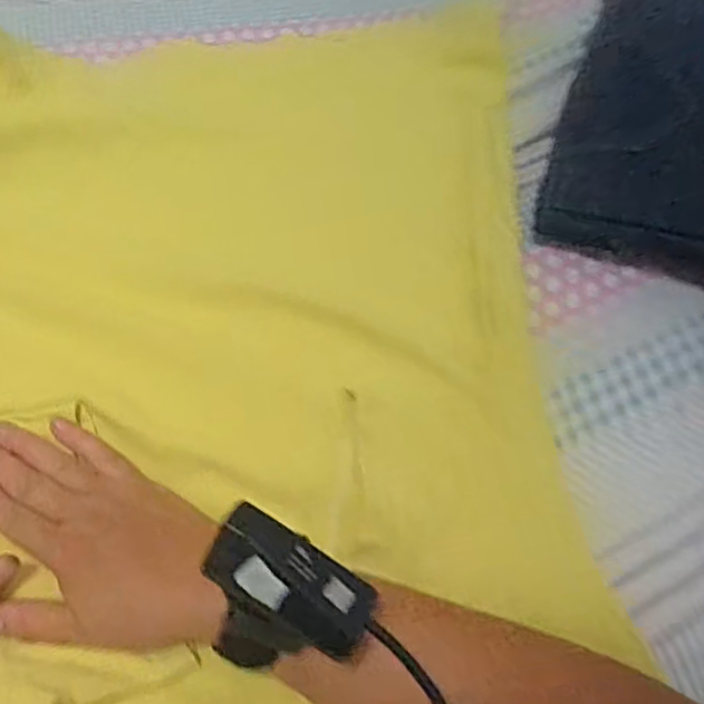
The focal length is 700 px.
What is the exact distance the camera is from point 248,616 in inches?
11.09

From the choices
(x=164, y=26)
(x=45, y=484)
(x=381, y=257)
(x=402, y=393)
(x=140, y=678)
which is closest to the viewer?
(x=140, y=678)

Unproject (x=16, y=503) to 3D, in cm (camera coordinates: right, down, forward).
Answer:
(-17.6, 8.0, 34.1)

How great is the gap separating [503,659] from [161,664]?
0.155 metres

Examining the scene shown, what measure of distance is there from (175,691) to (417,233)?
30.2cm

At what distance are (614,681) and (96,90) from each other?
18.18 inches

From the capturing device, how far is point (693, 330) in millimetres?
474

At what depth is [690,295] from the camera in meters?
0.496

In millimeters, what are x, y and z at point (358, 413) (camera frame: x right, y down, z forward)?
(1, 35, 402)

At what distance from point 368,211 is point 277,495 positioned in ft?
0.656

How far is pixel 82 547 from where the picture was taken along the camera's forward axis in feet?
1.051

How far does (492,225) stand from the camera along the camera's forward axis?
462 millimetres

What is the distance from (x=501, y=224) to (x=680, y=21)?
22.5cm

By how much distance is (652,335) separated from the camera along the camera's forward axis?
1.558 feet

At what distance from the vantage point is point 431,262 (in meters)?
0.454

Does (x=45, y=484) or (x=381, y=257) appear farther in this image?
(x=381, y=257)

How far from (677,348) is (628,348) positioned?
0.089 feet

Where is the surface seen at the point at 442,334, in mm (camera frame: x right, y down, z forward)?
(50, -10, 431)

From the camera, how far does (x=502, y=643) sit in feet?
1.041

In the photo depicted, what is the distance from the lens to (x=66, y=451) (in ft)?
1.186

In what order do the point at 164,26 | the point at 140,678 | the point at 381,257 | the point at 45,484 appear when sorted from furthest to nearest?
the point at 164,26 → the point at 381,257 → the point at 45,484 → the point at 140,678

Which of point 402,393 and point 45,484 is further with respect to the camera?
point 402,393
